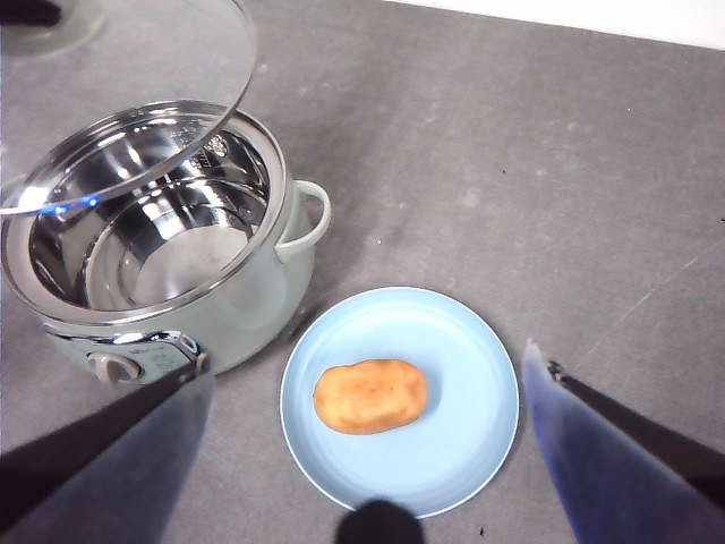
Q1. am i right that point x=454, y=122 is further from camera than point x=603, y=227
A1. Yes.

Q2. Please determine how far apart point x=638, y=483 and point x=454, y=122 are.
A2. 588 mm.

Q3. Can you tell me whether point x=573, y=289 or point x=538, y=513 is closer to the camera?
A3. Point x=538, y=513.

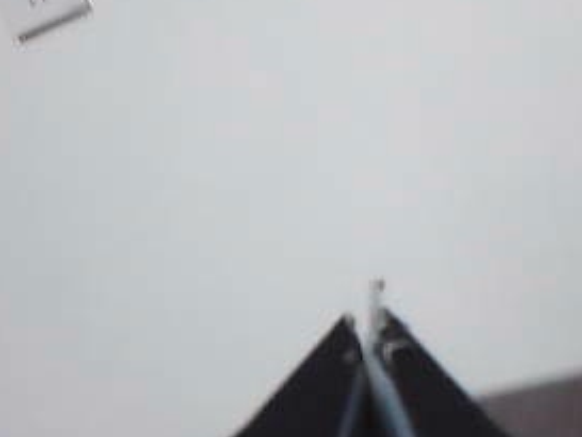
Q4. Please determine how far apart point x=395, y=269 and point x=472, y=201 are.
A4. 102 mm.

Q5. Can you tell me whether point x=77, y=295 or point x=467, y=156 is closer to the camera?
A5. Point x=467, y=156.

